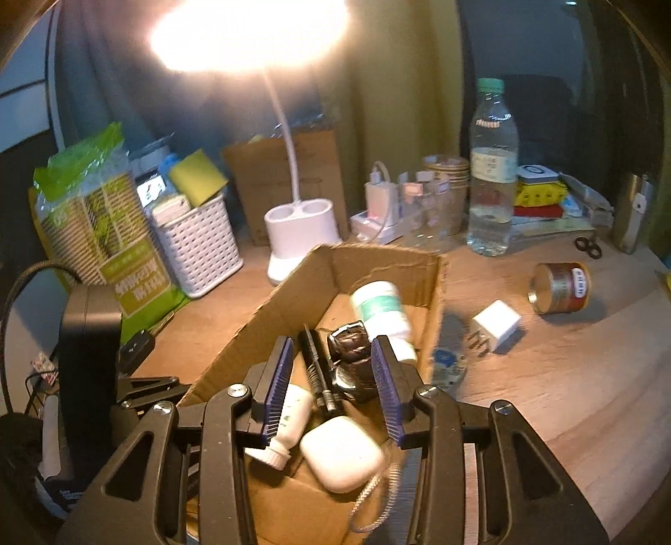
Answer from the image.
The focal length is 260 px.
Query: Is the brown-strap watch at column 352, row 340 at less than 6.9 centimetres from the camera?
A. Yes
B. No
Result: B
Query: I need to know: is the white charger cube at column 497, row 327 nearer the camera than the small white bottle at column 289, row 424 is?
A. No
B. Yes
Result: A
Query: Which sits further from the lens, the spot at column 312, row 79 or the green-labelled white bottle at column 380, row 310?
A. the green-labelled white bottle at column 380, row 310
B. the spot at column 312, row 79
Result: B
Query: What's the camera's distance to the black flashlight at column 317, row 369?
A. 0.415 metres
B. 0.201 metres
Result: B
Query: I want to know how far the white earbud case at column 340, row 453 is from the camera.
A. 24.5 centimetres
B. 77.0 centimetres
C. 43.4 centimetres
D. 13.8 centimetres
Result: D
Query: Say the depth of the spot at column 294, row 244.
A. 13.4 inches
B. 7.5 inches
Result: A
